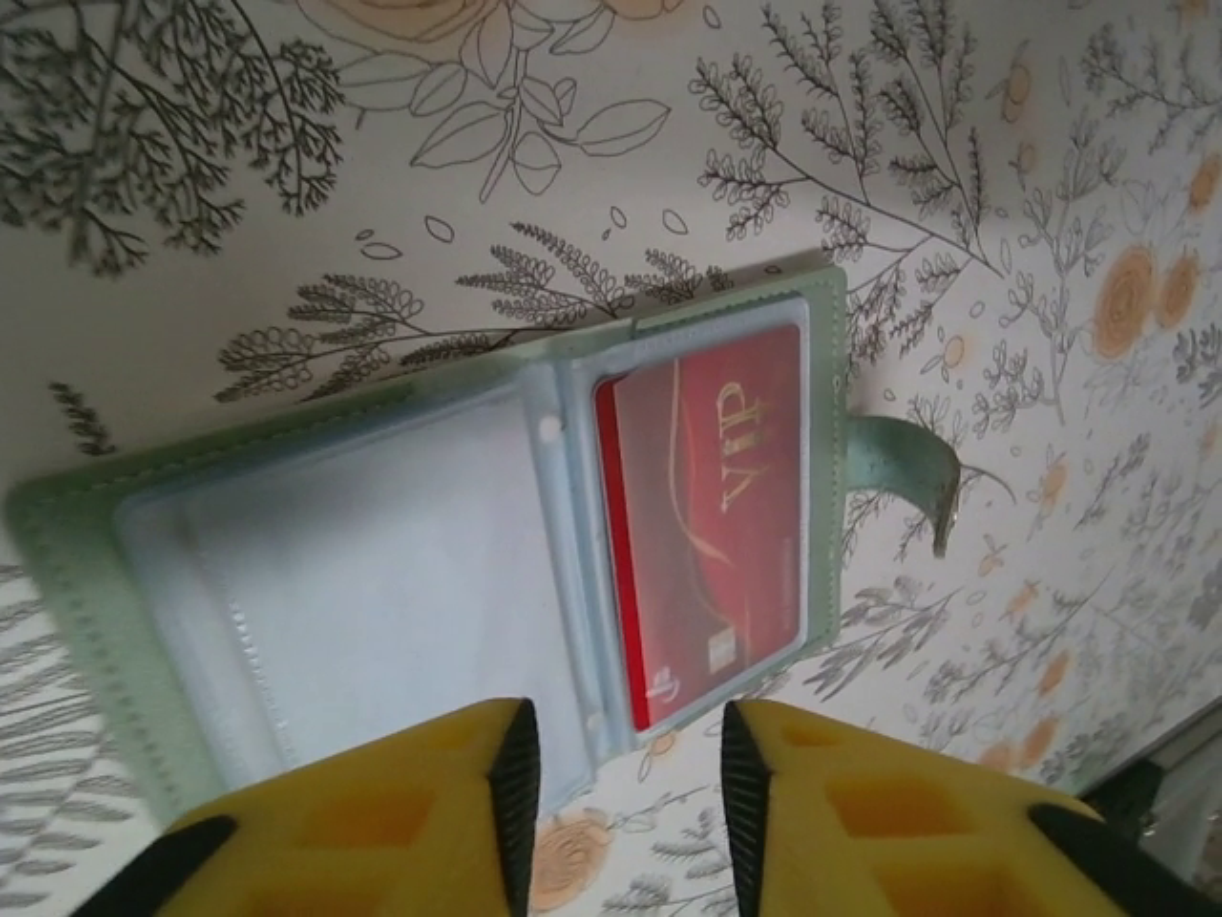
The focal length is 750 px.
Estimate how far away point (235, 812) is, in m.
0.064
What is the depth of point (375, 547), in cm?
12.6
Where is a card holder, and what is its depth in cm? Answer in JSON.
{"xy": [583, 524], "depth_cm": 14.6}
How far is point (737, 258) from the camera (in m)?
0.157
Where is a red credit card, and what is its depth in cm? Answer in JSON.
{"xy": [697, 428], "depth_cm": 15.3}
